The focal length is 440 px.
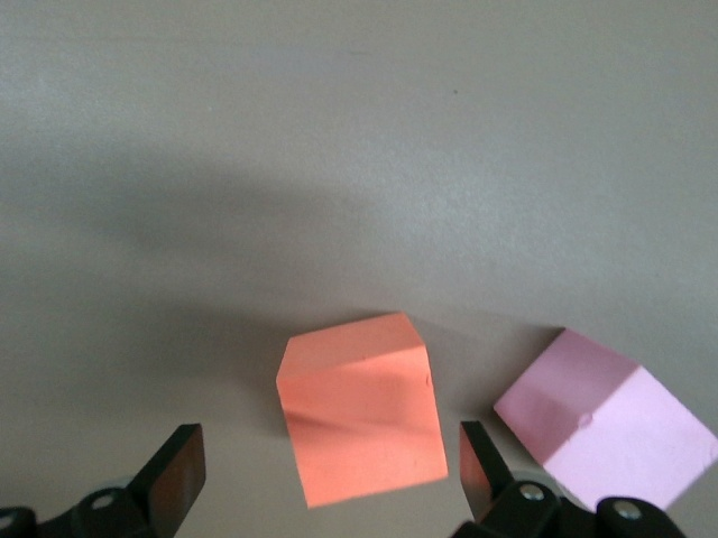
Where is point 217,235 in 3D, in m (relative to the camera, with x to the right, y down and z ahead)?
(-0.073, -0.018, 0.218)

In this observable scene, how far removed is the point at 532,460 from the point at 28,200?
29.8 centimetres

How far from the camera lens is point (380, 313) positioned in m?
0.23

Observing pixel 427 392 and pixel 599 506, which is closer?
pixel 599 506

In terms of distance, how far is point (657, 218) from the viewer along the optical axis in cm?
23.1

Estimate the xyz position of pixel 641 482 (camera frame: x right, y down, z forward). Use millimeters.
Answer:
(122, 92, 187)

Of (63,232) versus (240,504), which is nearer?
(63,232)

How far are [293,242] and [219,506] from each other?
0.15 metres

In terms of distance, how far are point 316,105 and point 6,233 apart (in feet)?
0.54

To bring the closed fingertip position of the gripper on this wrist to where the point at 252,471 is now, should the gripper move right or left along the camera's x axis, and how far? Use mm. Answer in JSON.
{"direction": "left", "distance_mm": 49}

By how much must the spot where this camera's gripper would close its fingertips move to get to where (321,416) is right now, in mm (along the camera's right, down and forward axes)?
(-5, -2, 9)

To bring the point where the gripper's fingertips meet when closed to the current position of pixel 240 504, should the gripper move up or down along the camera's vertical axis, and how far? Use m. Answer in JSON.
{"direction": "down", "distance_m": 0.070}

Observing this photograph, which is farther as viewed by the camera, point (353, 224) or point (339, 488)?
point (353, 224)

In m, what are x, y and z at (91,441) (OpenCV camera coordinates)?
(-0.144, 0.091, 0.228)

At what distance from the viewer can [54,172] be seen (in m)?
0.21

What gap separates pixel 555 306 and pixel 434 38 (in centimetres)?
15.2

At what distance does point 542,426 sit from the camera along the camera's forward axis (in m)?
0.20

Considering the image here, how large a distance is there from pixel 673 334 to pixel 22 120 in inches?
13.95

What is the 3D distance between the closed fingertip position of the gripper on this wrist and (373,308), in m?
0.08

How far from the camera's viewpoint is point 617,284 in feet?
0.77

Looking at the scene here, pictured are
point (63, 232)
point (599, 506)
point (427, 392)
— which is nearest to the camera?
point (599, 506)

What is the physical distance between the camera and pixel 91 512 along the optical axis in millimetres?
99

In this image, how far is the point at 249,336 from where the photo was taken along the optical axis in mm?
226

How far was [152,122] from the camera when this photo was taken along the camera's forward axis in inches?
8.19

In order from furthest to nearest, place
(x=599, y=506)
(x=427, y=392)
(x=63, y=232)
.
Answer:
(x=63, y=232) → (x=427, y=392) → (x=599, y=506)

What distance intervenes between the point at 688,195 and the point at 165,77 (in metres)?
0.28

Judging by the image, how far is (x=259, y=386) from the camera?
0.755ft
